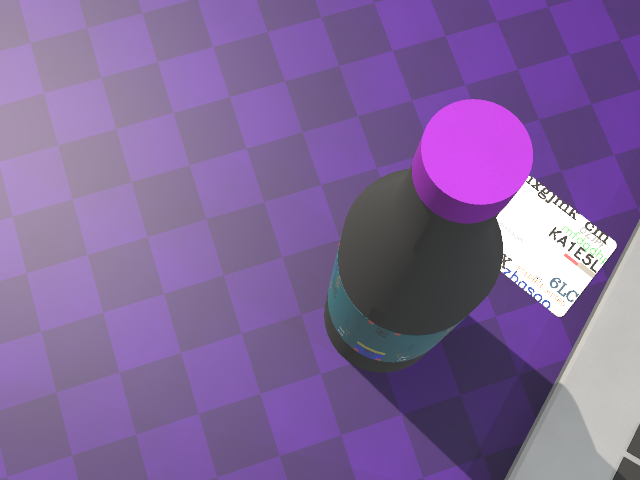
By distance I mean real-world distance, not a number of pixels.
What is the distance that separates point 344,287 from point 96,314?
16.8 cm

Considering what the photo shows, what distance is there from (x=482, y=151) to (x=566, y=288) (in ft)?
0.821

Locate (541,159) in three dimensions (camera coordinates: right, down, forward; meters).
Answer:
(0.123, -0.045, 0.480)

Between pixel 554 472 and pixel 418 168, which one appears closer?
pixel 418 168

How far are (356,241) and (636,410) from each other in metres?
0.210

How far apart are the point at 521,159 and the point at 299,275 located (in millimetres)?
239

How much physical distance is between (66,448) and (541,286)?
0.257 metres

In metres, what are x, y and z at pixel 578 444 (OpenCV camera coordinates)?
(0.127, 0.101, 0.426)

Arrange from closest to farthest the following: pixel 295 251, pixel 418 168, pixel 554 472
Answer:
pixel 418 168 → pixel 554 472 → pixel 295 251

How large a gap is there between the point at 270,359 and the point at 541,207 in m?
0.168

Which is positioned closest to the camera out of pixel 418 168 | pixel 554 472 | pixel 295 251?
pixel 418 168

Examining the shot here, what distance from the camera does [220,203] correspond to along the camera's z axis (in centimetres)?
46.5

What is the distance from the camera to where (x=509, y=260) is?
46.2cm

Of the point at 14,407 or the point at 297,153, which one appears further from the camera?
the point at 297,153

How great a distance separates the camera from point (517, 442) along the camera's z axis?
1.435 feet

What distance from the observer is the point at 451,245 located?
26.3cm

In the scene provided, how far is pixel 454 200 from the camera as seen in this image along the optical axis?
227mm

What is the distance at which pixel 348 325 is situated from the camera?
0.372 metres

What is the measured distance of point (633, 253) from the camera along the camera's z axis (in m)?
0.454

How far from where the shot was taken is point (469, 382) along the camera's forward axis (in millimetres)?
444

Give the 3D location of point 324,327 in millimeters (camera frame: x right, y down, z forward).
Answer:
(2, 45, 449)

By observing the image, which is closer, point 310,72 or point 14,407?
point 14,407

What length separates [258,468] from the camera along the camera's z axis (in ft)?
1.406
